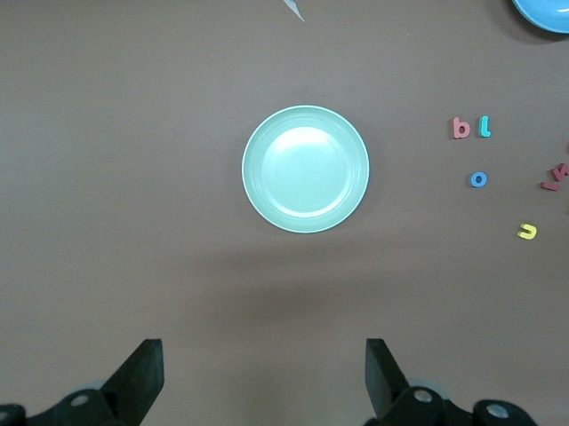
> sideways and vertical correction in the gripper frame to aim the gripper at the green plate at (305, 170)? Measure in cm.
You'd move 3.9 centimetres to the right and 10.2 centimetres up.
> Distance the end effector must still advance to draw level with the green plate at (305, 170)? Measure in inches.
15.8 inches forward.
